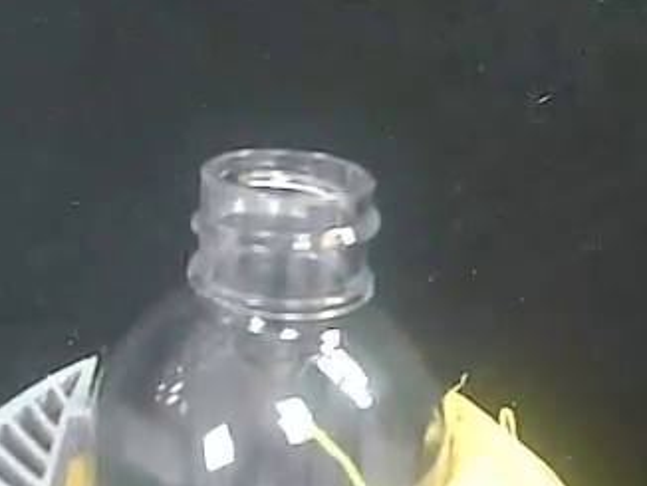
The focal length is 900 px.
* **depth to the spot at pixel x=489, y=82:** 0.240 m
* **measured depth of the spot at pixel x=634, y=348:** 0.234 m
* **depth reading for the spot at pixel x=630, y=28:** 0.240 m
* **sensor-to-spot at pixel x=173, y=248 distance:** 0.239 m
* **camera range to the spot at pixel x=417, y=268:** 0.237 m
